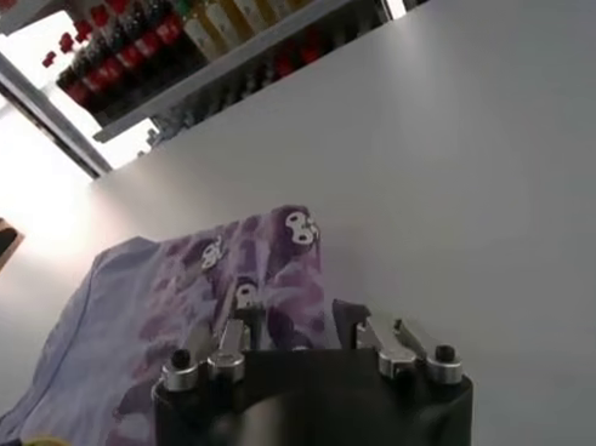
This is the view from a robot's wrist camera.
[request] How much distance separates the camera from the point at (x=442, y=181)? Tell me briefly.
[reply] Estimated at 25.8 cm.
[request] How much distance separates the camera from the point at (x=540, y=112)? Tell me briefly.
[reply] Estimated at 25.4 cm.
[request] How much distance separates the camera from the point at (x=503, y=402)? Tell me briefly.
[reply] Estimated at 16.2 cm.
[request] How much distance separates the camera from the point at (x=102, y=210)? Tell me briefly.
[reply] Estimated at 53.3 cm.
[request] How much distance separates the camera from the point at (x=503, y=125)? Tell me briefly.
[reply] Estimated at 26.3 cm.
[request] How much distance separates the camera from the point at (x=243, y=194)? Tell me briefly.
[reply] Estimated at 37.5 cm.
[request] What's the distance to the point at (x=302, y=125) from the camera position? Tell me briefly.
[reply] 40.5 cm or so.
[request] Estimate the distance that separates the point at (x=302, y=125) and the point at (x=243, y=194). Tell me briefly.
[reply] Approximately 9.7 cm.
